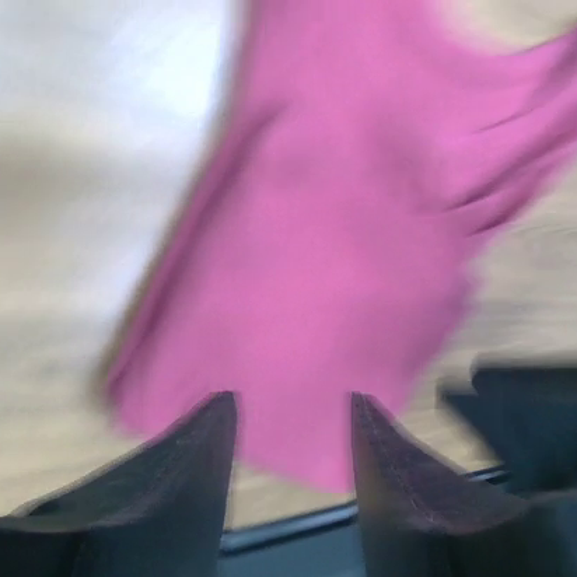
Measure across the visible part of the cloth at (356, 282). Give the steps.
True size ≈ 26.3 cm
Endpoints: (283, 475), (450, 35)
Size in pixels = sqrt((450 - 283)^2 + (475 - 35)^2) = 471 px
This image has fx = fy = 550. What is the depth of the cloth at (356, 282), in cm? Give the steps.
Distance = focal length * true size / size in pixels = 550 * 26.3 / 471 = 30.7 cm
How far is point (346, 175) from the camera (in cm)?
28.2
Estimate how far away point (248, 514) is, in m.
0.33
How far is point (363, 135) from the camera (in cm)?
27.9
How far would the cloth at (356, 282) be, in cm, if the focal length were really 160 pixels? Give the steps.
Distance = focal length * true size / size in pixels = 160 * 26.3 / 471 = 8.9 cm
